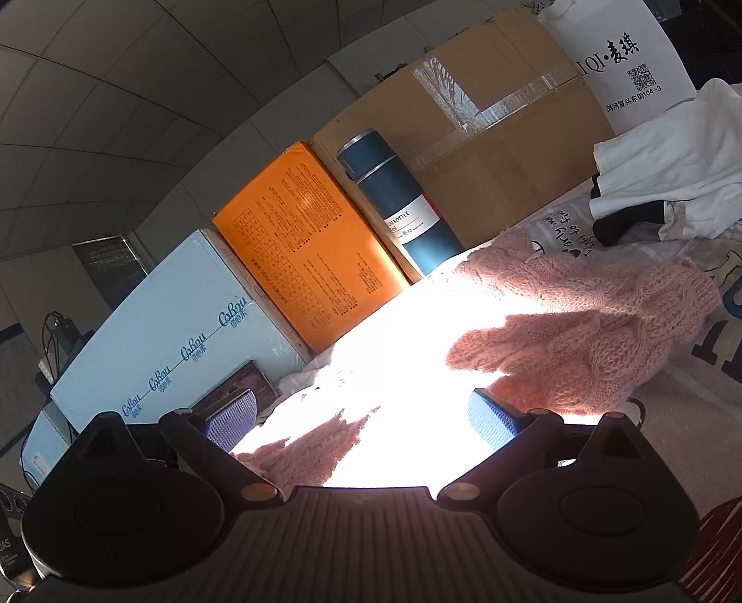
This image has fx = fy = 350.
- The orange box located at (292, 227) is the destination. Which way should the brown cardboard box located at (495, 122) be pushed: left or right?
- Left
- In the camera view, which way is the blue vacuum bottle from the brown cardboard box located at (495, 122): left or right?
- Left
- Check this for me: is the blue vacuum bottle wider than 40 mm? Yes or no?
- Yes
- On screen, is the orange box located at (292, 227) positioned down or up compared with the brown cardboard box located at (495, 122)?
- Down
